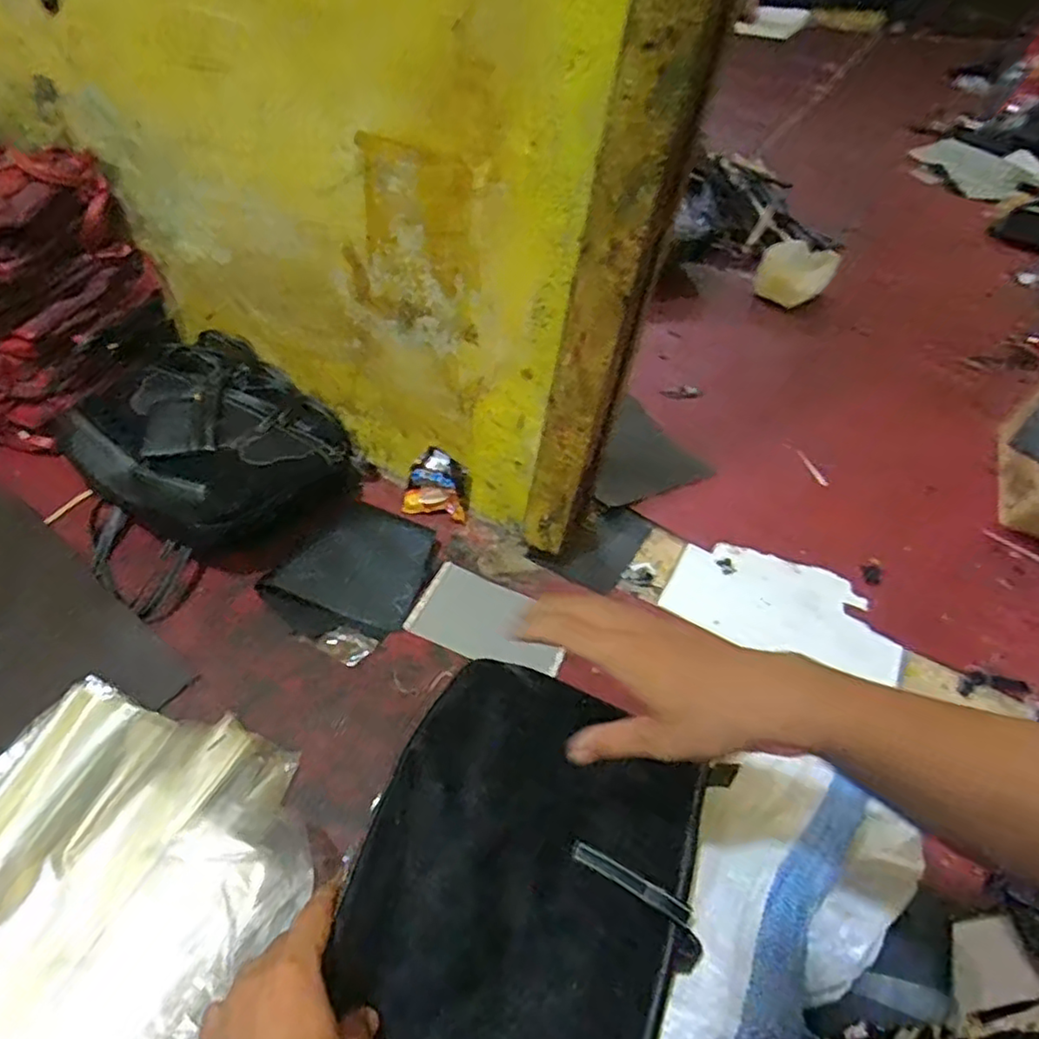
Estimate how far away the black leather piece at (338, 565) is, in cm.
88.5
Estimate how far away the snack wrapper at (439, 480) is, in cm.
97.9
